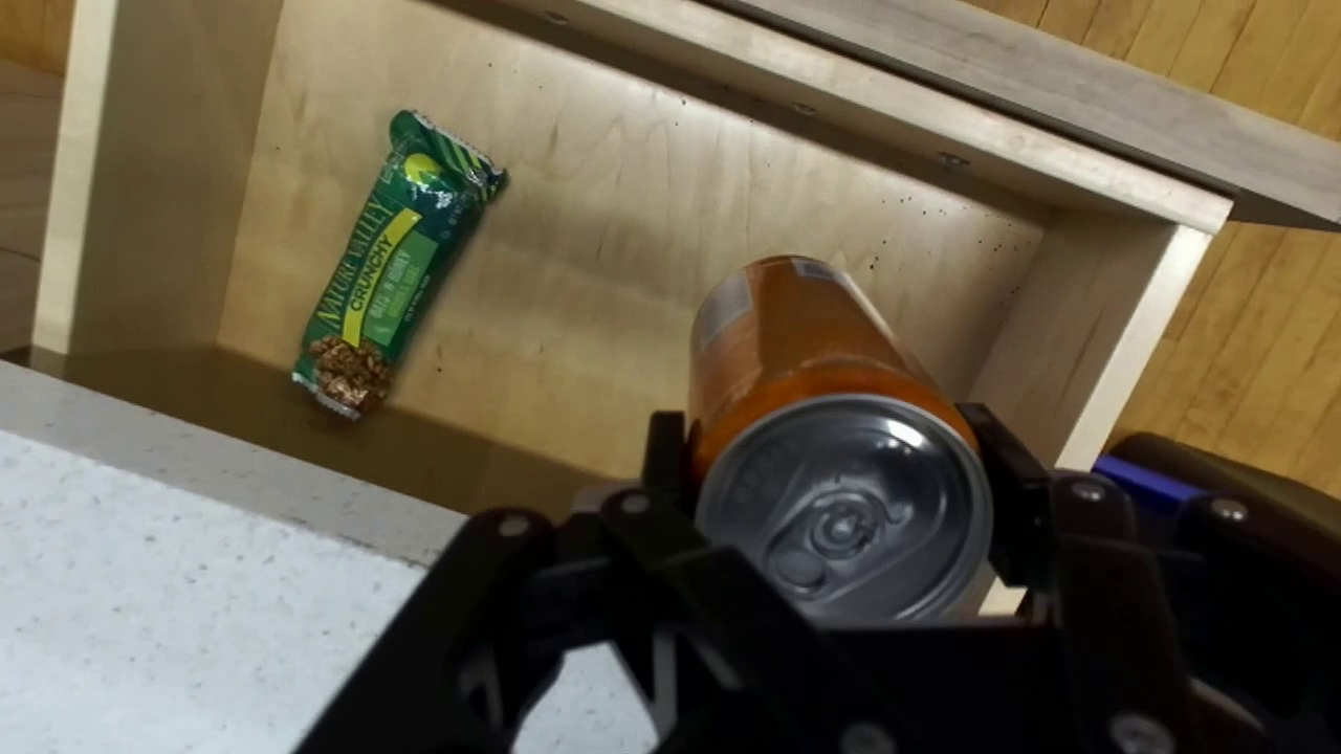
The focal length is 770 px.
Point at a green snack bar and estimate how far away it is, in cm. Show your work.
Position in the image: (393, 273)
Opposite edges: (312, 394), (456, 139)
Span in the image = √((456 − 312)² + (394 − 139)²) = 293 px
Physical span ≈ 13.1 cm
Distance from the camera = focal length × physical span ÷ span in the image = 770 × 13.1 ÷ 293 = 34.4 cm
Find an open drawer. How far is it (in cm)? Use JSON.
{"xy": [586, 273], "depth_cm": 34.8}
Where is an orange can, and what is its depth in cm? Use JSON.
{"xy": [818, 440], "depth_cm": 13.9}
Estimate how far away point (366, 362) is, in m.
0.34
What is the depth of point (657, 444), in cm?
14.6
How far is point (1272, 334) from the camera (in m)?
1.00
